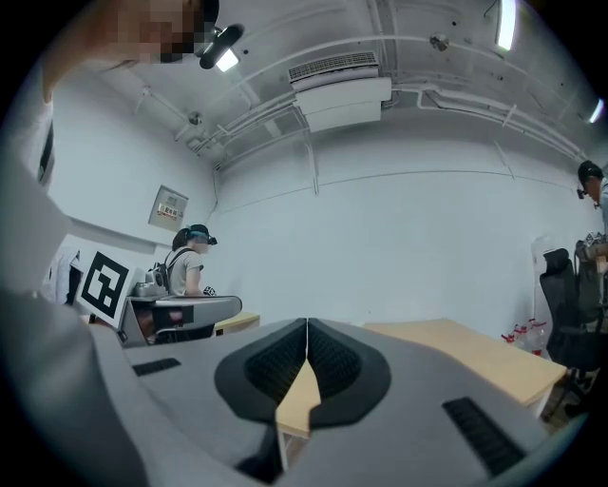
Could you estimate how far the spot at (395,240) is from the camera? I need it in m. Tell me briefly. Answer: The spot at (395,240) has a depth from the camera of 1.14 m.
Could you estimate how far the spot at (422,340) is from the camera? I need it in m. Tell me briefly. Answer: The spot at (422,340) has a depth from the camera of 0.60 m.
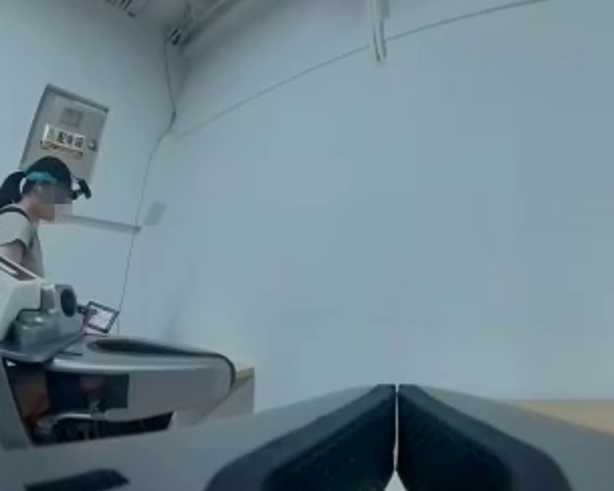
Could you estimate how far the spot at (180,241) is from the camera? I need it in m. Tell me briefly. Answer: The spot at (180,241) has a depth from the camera of 1.91 m.
Could you estimate how far the spot at (314,148) is from the camera? I need it in m. Tell me briefly. Answer: The spot at (314,148) has a depth from the camera of 1.29 m.
